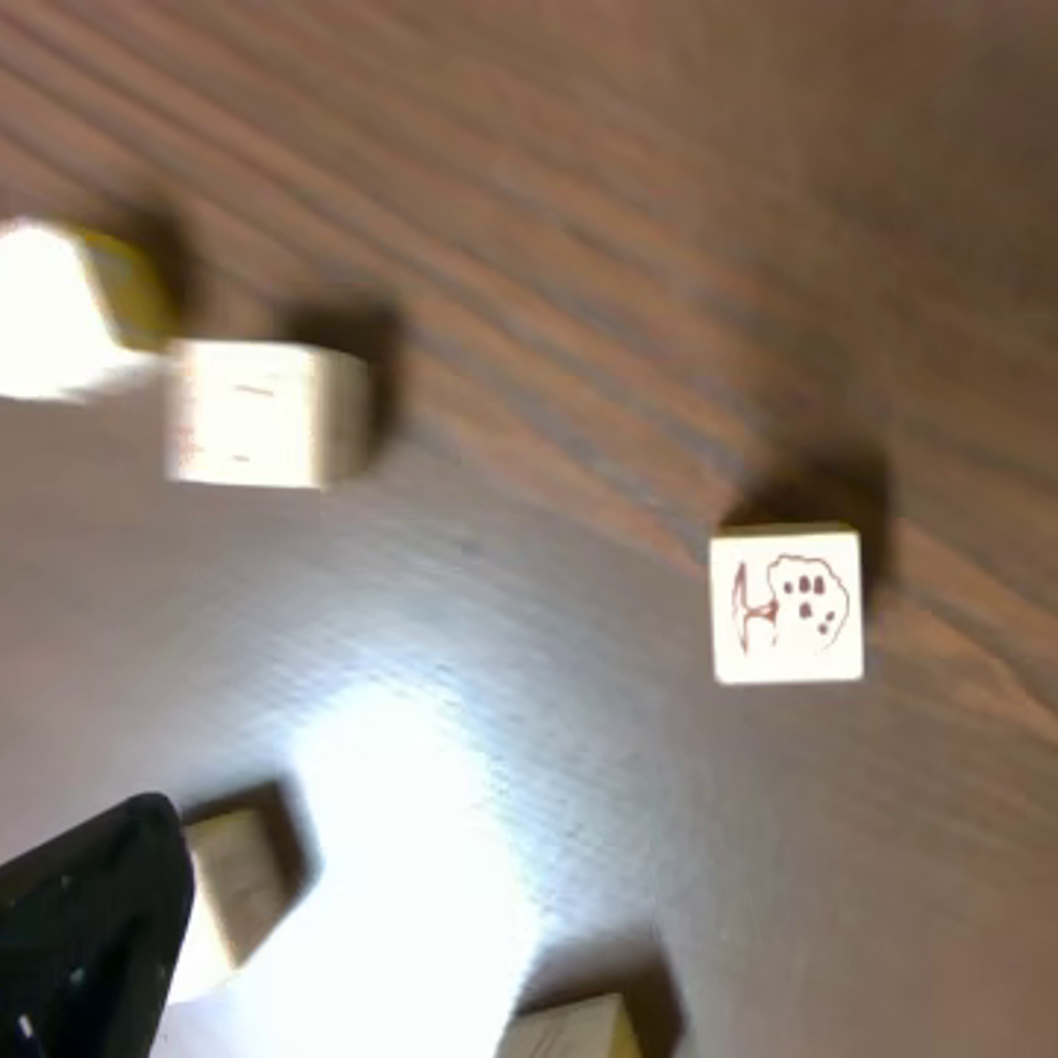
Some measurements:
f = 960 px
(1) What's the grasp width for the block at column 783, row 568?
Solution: 3.1 cm.
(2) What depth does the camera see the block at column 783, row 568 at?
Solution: 19.9 cm.
